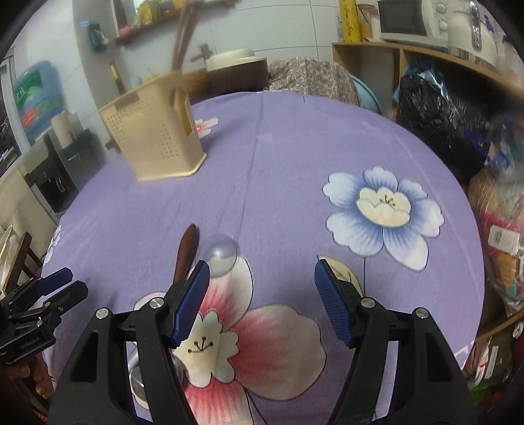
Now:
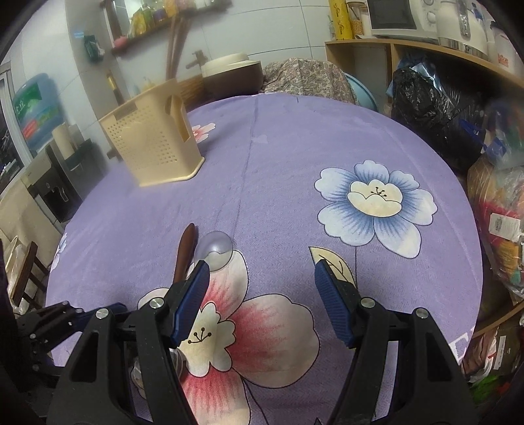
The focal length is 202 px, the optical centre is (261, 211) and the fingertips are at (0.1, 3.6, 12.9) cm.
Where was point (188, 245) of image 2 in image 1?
[189, 247]
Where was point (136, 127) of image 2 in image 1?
[137, 118]
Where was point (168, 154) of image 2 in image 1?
[169, 148]
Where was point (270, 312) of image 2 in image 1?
[275, 322]
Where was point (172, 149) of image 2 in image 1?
[174, 143]
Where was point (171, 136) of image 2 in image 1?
[173, 130]
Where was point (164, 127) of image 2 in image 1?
[167, 119]
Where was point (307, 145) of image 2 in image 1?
[314, 147]
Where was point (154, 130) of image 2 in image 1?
[156, 122]
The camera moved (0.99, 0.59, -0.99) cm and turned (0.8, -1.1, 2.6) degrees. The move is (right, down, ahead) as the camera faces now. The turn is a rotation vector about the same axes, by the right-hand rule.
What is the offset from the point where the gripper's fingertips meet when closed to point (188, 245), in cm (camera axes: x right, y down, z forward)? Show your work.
Same point in image 1: (189, 247)
Lens distortion: small
Corrected for the turn = (189, 247) rotated by (-0.8, 1.1, -2.6) degrees = (195, 253)
Shift in y = 253 - 245 = 8 px, too small to triangulate
Estimated depth: about 18.9 cm
Right of the camera: about -7.3 cm
Down from the camera: about 3.4 cm
From the fingertips = (right, down, depth) - fingertips = (-7.3, 3.4, 18.9) - (0.1, 3.6, 12.9) = (-7.4, -0.2, 6.0) cm
Would closing now pinch that exact spot? no
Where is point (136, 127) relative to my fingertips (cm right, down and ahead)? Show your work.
Same point in image 1: (137, 118)
Lens distortion: too large to triangulate
Estimated depth: about 23.2 cm
Right of the camera: about -18.3 cm
Down from the camera: about -12.2 cm
From the fingertips = (right, down, depth) - fingertips = (-18.3, -12.2, 23.2) - (0.1, 3.6, 12.9) = (-18.4, -15.8, 10.3) cm
Would closing now pinch that exact spot? no
